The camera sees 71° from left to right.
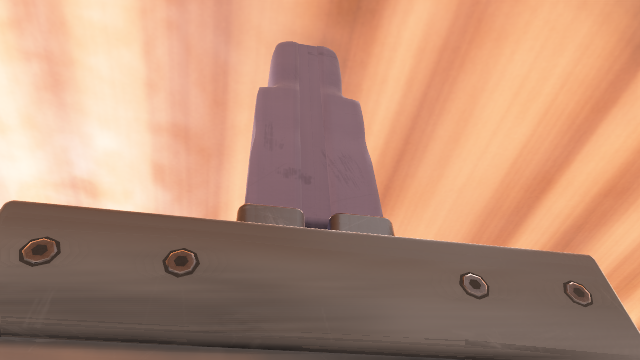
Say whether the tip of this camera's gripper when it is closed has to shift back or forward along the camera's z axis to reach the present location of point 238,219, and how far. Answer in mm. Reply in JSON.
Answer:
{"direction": "back", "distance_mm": 69}

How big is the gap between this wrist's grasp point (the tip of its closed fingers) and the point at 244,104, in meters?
0.047

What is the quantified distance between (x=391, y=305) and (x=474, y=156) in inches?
6.65

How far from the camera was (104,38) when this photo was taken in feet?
0.549

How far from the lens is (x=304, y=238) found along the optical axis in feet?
0.224

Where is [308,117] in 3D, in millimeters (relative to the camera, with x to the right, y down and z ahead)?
(-3, -15, 111)

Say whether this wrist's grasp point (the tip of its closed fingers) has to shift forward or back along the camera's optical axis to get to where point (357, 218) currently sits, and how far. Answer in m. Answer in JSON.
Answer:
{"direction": "back", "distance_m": 0.065}

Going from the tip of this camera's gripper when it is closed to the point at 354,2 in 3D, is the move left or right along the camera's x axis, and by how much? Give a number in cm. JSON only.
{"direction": "right", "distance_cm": 1.9}

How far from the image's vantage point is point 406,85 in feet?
0.615

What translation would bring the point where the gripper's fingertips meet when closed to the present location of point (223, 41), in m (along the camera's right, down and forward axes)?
(-0.030, -0.020, 0.020)

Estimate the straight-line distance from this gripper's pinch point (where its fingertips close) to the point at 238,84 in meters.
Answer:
0.043

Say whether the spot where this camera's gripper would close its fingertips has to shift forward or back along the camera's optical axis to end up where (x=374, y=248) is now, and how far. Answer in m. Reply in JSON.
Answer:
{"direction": "back", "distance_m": 0.080}

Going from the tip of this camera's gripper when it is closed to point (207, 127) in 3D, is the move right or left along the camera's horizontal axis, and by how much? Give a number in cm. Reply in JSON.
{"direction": "left", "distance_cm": 4.3}

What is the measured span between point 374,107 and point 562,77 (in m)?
0.080

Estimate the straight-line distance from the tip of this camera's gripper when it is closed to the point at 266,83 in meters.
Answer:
0.037

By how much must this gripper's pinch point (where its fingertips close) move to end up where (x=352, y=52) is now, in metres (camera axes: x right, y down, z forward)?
(0.019, -0.017, 0.026)

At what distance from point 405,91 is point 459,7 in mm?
39

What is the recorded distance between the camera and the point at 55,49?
169 mm

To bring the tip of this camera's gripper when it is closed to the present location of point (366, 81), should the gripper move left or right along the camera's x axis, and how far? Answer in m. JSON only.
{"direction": "right", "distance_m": 0.026}

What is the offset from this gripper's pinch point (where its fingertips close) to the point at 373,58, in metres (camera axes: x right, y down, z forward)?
(0.028, -0.016, 0.028)
